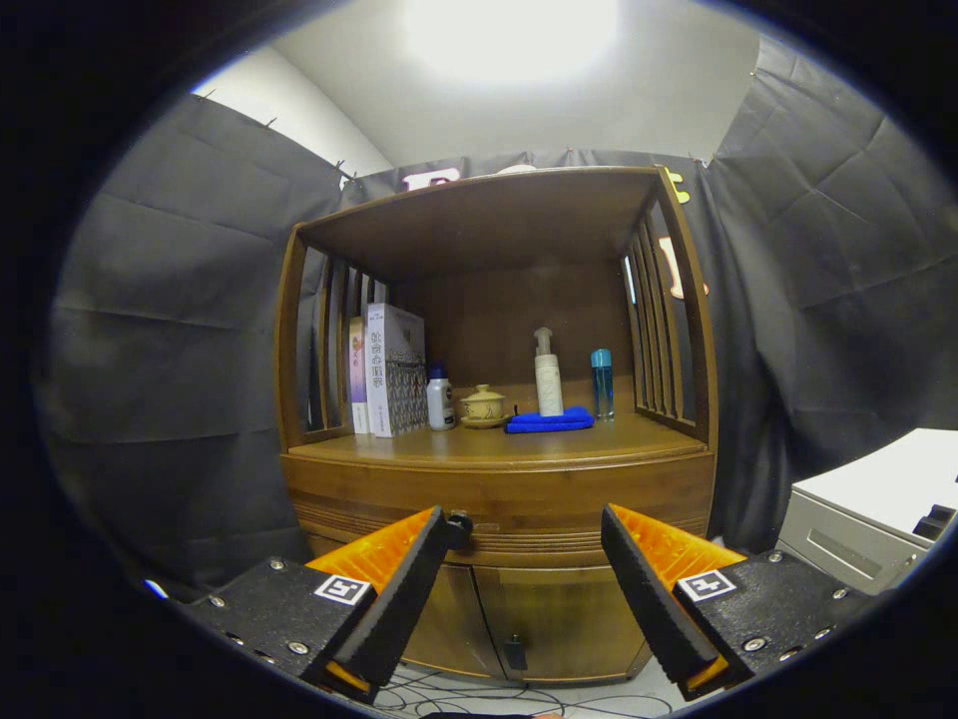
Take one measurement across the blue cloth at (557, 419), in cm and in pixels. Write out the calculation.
Real span ≈ 13.0 cm
Endpoints: (507, 424), (592, 416)
Span in pixels = √((592 - 507)² + (424 - 416)²) = 85 px
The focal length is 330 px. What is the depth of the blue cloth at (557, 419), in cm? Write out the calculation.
Depth = focal length × real span / span in pixels = 330 × 13.0 / 85 = 50.5 cm
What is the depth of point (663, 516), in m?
0.286
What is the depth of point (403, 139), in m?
1.747
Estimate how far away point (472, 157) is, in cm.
124.9
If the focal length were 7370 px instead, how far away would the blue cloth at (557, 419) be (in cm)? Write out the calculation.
Depth = focal length × real span / span in pixels = 7370 × 13.0 / 85 = 1127.2 cm
